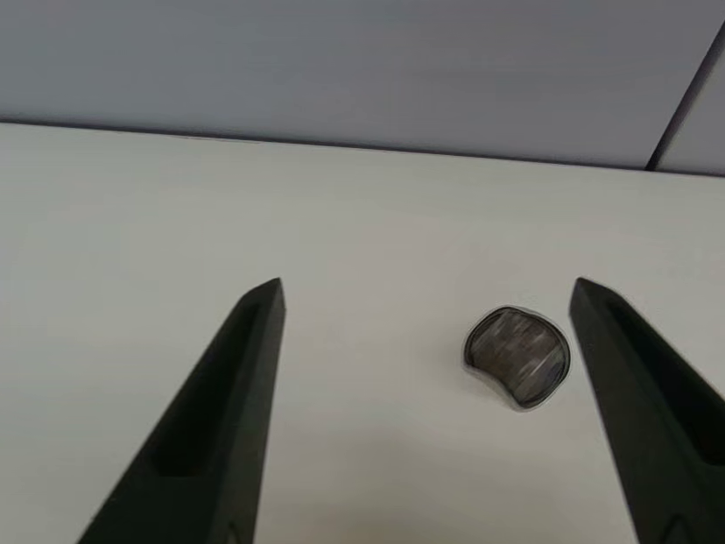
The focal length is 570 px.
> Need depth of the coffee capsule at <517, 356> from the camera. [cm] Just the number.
17.6
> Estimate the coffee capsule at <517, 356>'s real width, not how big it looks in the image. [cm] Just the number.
3.2
